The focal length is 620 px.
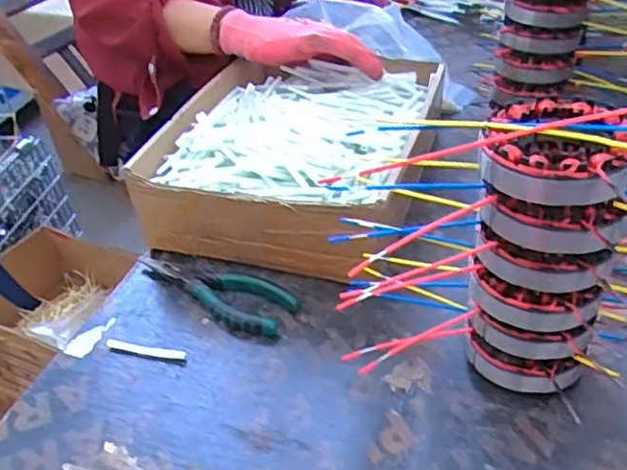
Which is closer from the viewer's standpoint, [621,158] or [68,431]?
[621,158]

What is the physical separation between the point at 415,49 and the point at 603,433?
467mm

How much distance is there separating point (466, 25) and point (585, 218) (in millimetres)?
781

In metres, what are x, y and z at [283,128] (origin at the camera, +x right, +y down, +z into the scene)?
(-0.028, -0.102, 0.593)

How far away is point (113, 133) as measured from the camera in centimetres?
105.9

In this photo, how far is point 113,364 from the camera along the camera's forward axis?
48.9cm

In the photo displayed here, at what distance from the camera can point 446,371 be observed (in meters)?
0.47

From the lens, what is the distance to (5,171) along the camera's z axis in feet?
3.77

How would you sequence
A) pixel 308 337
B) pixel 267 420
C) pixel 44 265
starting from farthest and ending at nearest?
pixel 44 265, pixel 308 337, pixel 267 420

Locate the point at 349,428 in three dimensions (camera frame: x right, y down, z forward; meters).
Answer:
(0.025, 0.135, 0.433)

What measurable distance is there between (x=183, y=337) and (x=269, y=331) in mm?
71

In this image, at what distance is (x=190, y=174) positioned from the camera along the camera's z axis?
1.872 ft

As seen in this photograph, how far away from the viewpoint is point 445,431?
42.5 cm

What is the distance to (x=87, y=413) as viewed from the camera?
0.46 metres

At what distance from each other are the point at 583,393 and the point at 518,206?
0.17m

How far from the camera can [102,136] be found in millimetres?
1054

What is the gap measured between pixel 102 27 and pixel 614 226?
612mm

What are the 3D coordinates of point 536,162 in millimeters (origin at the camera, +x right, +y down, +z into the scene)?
(119, -39, 332)

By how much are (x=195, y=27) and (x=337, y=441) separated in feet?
1.68

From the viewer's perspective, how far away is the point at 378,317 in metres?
0.52

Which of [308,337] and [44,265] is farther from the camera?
[44,265]

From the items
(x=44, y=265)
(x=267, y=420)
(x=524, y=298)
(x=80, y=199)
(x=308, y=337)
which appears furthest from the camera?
(x=80, y=199)

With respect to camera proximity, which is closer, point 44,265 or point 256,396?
point 256,396
